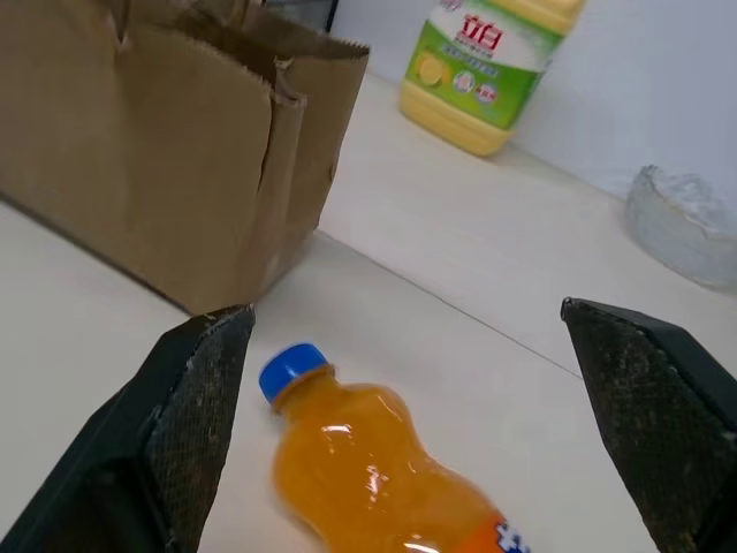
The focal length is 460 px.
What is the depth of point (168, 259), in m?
0.20
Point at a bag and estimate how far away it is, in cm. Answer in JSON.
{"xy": [173, 149], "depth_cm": 17.1}
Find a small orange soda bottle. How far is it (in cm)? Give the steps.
Pixel: (369, 471)
Edge pixels: (313, 531), (418, 439)
Size in pixels = sqrt((418 - 313)**2 + (531 - 439)**2) = 140 px
True size ~ 4.8 cm
Distance = focal length * true size / size in pixels = 460 * 4.8 / 140 = 15.8 cm
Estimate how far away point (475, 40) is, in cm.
46.6
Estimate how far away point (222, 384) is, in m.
0.08
